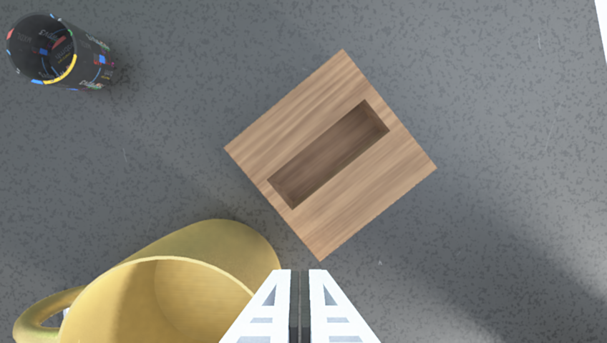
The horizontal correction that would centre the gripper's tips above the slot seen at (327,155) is 1.4in.
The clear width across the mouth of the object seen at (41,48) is 1.3in.
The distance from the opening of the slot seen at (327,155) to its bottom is 1.0in.
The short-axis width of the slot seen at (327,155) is 0.8in.
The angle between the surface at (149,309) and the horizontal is 84 deg.
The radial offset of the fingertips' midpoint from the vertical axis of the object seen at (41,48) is 6.2in.
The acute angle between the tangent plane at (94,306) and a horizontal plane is 89 deg.
